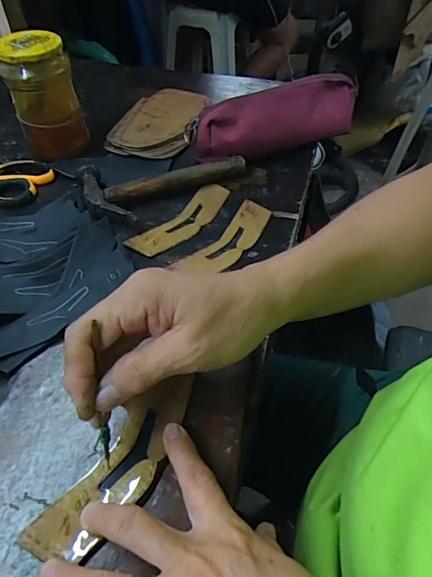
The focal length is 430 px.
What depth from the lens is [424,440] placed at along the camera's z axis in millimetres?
213

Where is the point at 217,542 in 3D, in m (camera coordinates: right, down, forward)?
(0.001, 0.119, 0.201)

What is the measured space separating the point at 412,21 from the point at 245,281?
5.885 feet

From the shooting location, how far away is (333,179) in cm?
170.7

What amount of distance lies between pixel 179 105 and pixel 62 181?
0.703 ft

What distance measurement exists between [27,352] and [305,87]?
43.1 cm

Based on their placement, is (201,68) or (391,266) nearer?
(391,266)

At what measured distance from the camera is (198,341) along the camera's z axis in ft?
0.728

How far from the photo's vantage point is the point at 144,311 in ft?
0.728

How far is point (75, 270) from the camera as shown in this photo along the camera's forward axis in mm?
370

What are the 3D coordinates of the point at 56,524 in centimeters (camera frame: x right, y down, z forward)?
(-9.2, 13.5, 24.5)

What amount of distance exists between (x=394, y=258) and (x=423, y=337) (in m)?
0.383

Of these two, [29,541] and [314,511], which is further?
[314,511]

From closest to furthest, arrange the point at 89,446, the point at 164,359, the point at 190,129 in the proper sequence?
the point at 164,359, the point at 89,446, the point at 190,129

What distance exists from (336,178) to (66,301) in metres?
1.554

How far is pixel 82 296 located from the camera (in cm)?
35.4

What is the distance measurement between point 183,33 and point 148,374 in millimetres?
2087

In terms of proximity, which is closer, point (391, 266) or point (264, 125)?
point (391, 266)

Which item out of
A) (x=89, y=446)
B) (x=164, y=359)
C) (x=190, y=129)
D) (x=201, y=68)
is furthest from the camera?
(x=201, y=68)

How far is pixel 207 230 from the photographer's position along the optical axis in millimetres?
449

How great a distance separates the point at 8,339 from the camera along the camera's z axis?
1.107 feet

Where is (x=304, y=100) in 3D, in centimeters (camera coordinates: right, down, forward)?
(10.9, -23.1, 52.3)

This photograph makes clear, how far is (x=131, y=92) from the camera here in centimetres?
67.0
